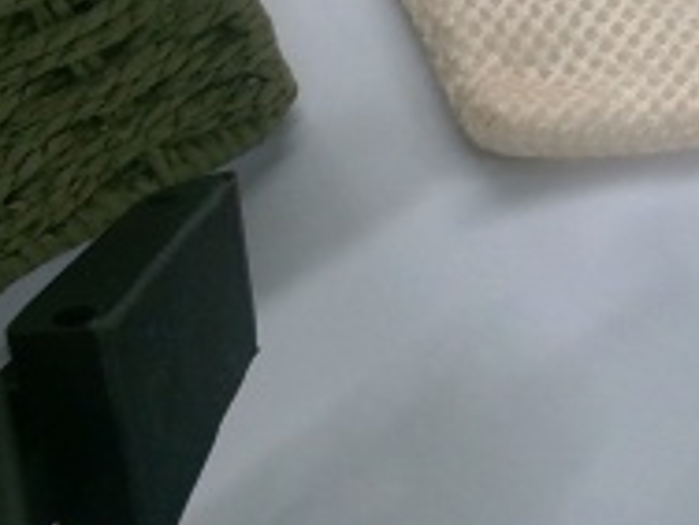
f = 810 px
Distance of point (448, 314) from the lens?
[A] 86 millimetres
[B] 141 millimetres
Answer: [B]
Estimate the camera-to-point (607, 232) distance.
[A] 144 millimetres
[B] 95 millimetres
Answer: [A]
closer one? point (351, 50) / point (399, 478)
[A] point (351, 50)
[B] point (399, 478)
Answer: [B]
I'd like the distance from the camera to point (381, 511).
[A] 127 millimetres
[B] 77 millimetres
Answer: [A]
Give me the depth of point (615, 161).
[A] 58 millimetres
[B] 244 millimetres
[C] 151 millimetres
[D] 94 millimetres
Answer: [C]
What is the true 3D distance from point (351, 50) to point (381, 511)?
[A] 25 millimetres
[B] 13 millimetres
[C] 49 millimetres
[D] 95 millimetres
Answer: [D]
